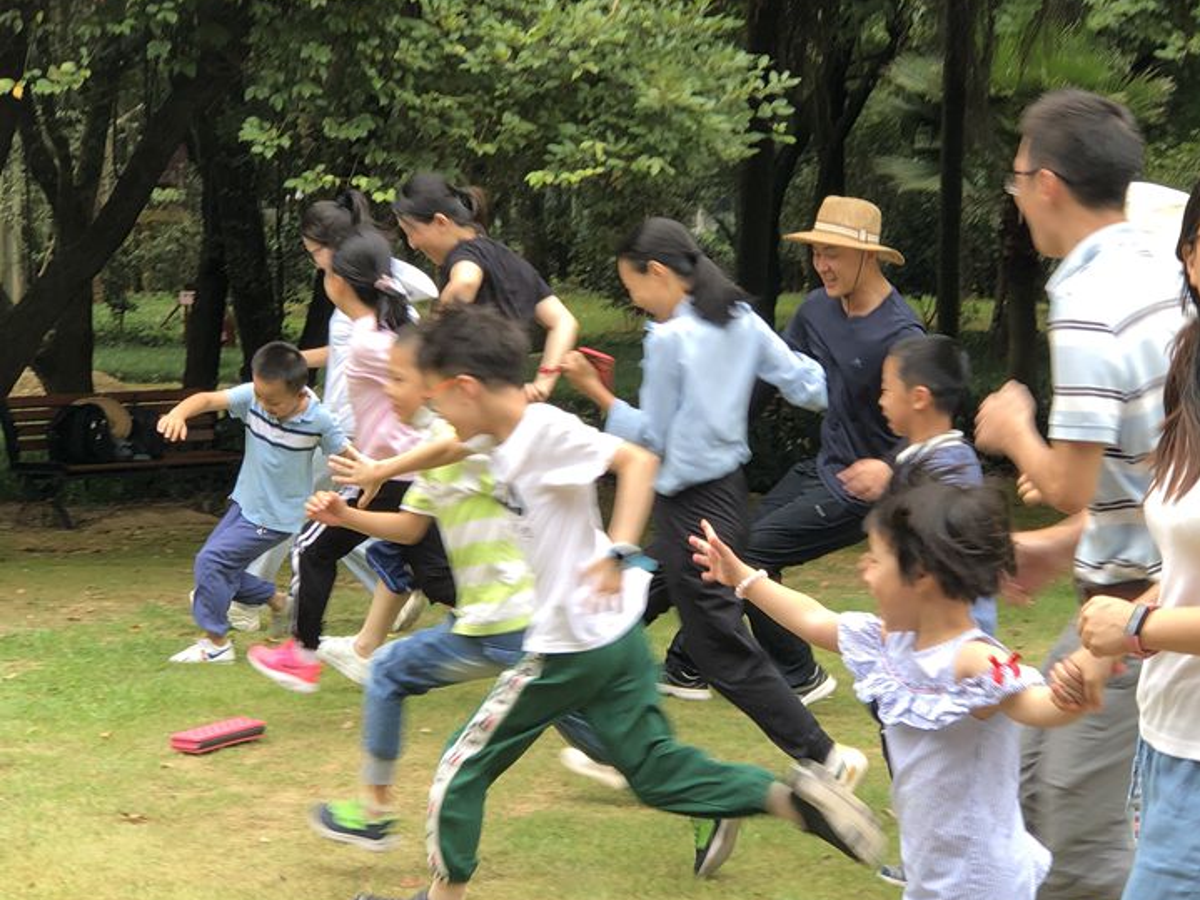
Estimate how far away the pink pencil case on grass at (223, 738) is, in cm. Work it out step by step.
Edges: (171, 748), (265, 723)
True size ≈ 35.7 cm
Size in pixels = √((265 − 171)² + (748 − 723)²) = 97 px
Focal length ≈ 1750 px
Depth = focal length × true size ÷ size in pixels = 1750 × 35.7 ÷ 97 = 644.1 cm
